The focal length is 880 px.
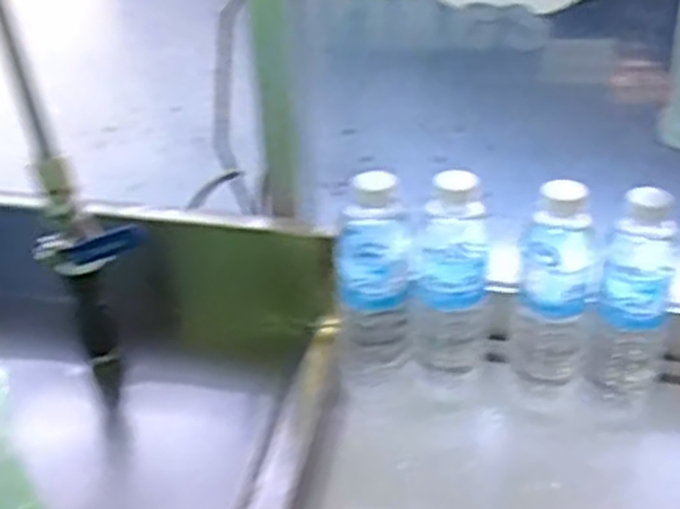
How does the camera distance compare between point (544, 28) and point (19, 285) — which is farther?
point (19, 285)

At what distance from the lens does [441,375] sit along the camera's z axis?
29.84 inches

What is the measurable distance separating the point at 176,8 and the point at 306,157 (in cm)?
16.4

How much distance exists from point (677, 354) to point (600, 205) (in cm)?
15.5

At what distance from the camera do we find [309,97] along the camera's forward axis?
0.713 m

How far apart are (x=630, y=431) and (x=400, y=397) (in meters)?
0.192

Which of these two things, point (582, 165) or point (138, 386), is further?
point (138, 386)

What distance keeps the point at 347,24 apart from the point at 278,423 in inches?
12.49

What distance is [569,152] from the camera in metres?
0.692

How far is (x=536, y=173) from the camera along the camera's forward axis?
69.9 cm

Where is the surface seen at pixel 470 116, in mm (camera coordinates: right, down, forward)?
(103, -108, 682)

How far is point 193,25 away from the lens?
733 millimetres

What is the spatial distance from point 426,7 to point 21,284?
41.6 centimetres

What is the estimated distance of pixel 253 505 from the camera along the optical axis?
648 mm

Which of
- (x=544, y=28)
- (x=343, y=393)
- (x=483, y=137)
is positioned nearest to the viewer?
(x=544, y=28)

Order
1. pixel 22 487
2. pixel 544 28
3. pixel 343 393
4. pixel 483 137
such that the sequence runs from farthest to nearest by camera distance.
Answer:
pixel 343 393, pixel 483 137, pixel 544 28, pixel 22 487

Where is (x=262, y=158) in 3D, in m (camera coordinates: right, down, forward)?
(-0.066, -0.083, 0.762)

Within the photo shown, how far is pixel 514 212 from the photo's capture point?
72.2cm

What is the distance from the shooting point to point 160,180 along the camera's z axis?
0.851 metres

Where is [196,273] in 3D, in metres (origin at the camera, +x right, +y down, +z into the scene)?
(-0.129, 0.016, 0.816)

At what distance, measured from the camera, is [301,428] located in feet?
2.365

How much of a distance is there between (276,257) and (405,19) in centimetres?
26.1
